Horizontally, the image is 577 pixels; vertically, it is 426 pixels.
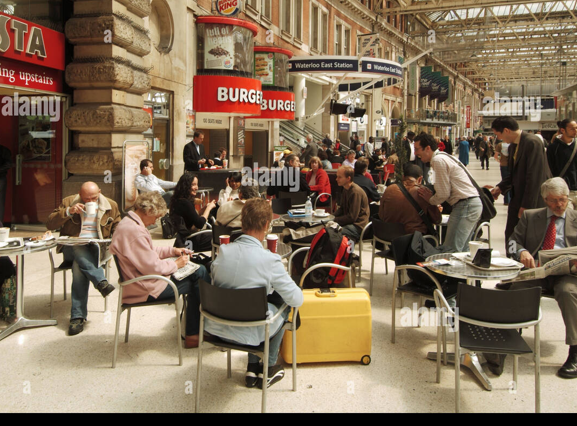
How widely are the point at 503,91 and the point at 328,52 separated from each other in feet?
197

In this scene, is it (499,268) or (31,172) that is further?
(31,172)

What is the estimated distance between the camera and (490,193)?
636 cm

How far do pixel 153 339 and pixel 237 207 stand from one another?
186 cm

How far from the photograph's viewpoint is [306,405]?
3.69 meters

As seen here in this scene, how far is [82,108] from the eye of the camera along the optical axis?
8874 mm

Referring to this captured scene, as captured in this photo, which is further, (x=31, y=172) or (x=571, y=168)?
(x=31, y=172)

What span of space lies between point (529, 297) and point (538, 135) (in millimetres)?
3727

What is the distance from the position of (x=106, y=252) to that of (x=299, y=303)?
2880mm

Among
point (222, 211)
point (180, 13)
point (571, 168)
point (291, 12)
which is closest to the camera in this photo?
point (222, 211)

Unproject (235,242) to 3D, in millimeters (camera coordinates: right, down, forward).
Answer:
(-384, 211, 3748)

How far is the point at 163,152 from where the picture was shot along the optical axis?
41.3 feet

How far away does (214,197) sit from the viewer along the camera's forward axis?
37.1 ft

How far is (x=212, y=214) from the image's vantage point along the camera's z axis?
25.9ft

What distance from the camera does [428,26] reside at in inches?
1898

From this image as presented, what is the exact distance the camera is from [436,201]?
577 centimetres

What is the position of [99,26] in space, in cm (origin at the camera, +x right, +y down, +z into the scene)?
(-319, -314, 856)

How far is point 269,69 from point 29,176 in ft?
34.7

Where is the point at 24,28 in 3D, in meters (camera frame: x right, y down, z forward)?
(-3.94, -2.76, 7.55)

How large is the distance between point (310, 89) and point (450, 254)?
23518 mm

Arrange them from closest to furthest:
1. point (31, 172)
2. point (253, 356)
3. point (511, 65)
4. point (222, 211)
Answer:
1. point (253, 356)
2. point (222, 211)
3. point (31, 172)
4. point (511, 65)

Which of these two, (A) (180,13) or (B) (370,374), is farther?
(A) (180,13)

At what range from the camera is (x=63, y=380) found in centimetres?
398
